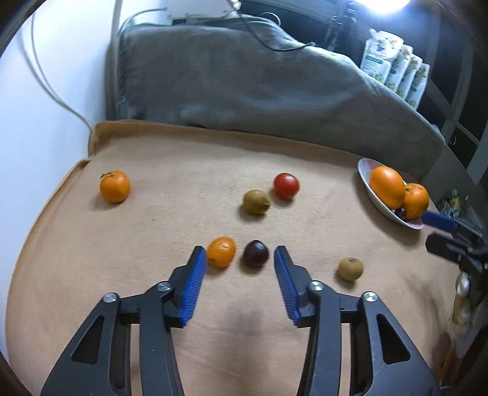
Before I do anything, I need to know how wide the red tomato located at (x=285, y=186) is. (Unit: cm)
3.3
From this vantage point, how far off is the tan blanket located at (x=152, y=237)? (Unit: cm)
15.9
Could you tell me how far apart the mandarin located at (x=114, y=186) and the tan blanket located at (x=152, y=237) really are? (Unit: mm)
72
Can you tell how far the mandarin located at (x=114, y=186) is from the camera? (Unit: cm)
16.6
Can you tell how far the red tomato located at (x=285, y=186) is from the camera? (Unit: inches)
8.5
